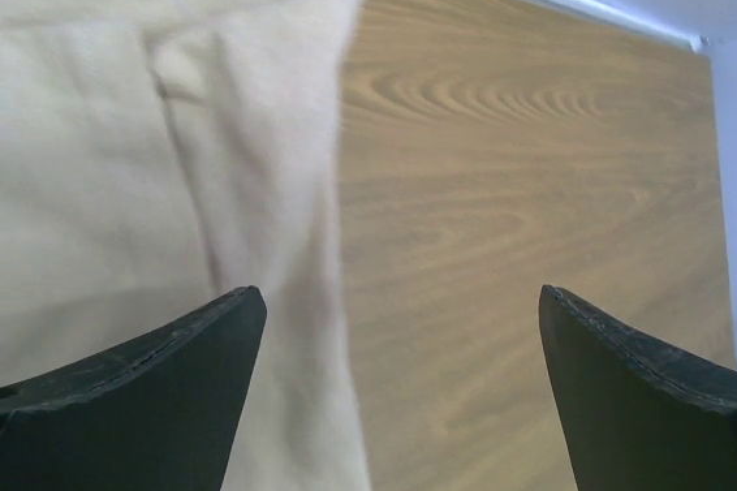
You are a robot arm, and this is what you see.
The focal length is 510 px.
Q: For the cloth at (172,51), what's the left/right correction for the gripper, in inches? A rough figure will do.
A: Looks like 3 inches left.
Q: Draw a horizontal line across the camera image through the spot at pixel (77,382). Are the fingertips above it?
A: Yes.
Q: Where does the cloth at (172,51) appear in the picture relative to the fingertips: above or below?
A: The cloth at (172,51) appears above the fingertips in the picture.
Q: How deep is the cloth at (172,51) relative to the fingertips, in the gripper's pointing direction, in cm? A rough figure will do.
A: 8 centimeters or so.
